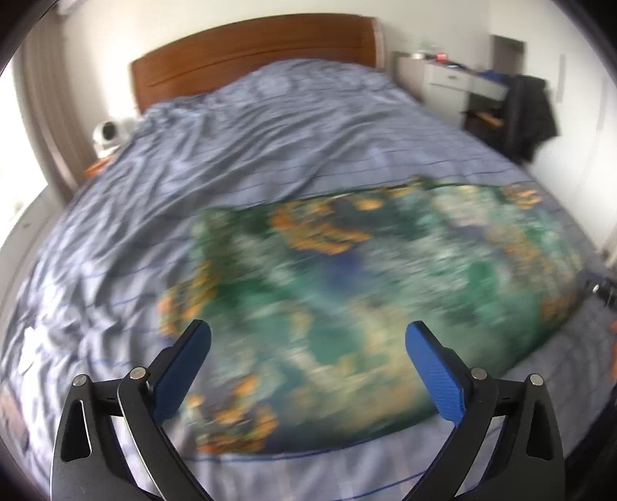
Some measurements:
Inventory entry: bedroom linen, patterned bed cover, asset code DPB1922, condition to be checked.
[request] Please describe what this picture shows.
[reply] The picture shows a bedroom in which a green and orange patterned cloth lies on a bed with a grey-blue patterned cover, with dark gripper fingers in the foreground.
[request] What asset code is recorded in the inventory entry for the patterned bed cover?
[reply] DPB1922
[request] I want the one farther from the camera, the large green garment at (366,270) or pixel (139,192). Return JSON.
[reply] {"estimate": "pixel (139,192)"}
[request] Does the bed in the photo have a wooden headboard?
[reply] Yes, it does.
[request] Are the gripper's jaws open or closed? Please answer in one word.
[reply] Open
